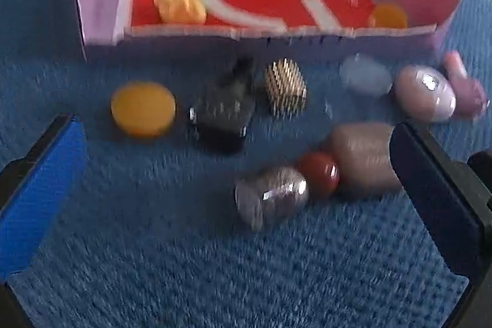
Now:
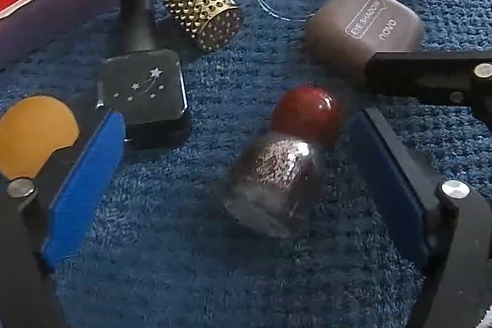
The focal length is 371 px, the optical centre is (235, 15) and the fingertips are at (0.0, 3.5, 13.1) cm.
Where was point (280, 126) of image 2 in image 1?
[294, 166]
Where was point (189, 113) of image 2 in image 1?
[245, 140]
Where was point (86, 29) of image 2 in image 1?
[206, 67]
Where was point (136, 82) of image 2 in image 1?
[223, 106]
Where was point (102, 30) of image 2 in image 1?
[216, 72]
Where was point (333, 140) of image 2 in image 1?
[321, 198]
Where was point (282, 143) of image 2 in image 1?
[290, 174]
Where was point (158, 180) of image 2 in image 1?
[203, 166]
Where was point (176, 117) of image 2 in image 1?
[235, 134]
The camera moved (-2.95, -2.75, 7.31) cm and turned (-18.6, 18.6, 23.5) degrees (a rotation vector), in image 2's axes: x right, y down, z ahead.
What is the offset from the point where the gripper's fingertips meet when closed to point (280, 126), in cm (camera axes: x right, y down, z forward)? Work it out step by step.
Match in image 1: (294, 166)
Lens distortion: significant, but it mostly cancels in the depth
Corrected for the turn = (294, 166) rotated by (18.6, -18.6, -23.5) degrees = (202, 30)
Disparity in y = 30 − 126 = -96 px
Pixels from centre = 30 − 15 = 15 px
Depth = (focal length × move down − pixels from centre × move ahead) ÷ disparity = (371 × (-2.75) − 15 × 7.31) ÷ (-96) = (-1020.25 − 109.65) ÷ (-96) = -1129.9 ÷ (-96) = 11.8 cm
Right of the camera ≈ 1.5 cm
Down from the camera ≈ 3.7 cm
Offset = (right, down, depth) − fingertips = (1.5, 3.7, 11.8) − (0.0, 3.5, 13.1) = (1.5, 0.2, -1.3) cm
Between the fingers? yes
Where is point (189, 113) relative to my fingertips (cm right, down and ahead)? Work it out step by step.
Match in image 1: (245, 140)
Lens distortion: small
Corrected for the turn = (245, 140) rotated by (18.6, -18.6, -23.5) degrees = (151, 30)
Disparity in y = 30 − 113 = -83 px
Pixels from centre = 30 − 15 = 15 px
Depth = (focal length × move down − pixels from centre × move ahead) ÷ disparity = (371 × (-2.75) − 15 × 7.31) ÷ (-83) = (-1020.25 − 109.65) ÷ (-83) = -1129.9 ÷ (-83) = 13.6 cm
Right of the camera = (x − centre x) × depth ÷ focal length = (189 − 235) × 13.6 ÷ 371 = -1.7 cm
Down from the camera = (y − centre y) × depth ÷ focal length = (113 − 15) × 13.6 ÷ 371 = 3.6 cm
Offset = (right, down, depth) − fingertips = (-1.7, 3.6, 13.6) − (0.0, 3.5, 13.1) = (-1.7, 0.1, 0.5) cm
Between the fingers? yes
